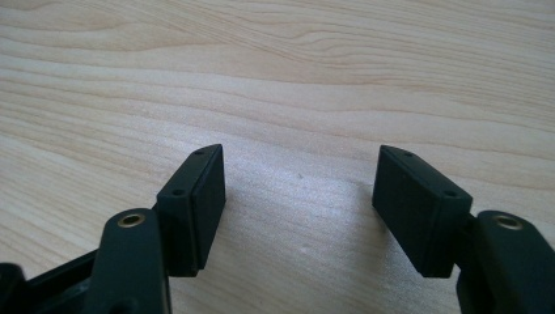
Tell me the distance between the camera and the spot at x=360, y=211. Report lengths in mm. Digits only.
104
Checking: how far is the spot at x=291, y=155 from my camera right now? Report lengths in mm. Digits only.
115
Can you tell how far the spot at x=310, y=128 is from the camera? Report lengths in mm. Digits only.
121
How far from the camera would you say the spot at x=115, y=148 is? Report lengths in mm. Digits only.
116
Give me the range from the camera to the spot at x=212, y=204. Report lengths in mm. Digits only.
79
